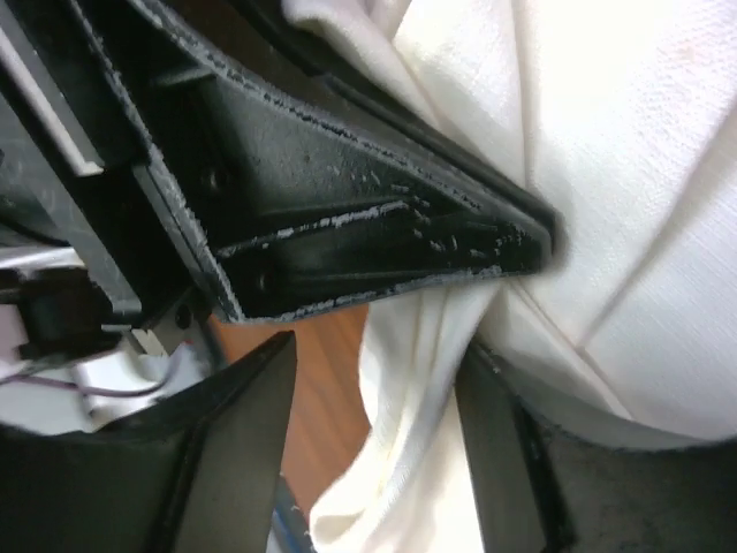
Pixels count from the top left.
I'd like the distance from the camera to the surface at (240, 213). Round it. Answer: 0.11 m.
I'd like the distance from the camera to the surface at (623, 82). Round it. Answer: 0.09 m.
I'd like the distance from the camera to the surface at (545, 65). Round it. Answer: 0.10 m.
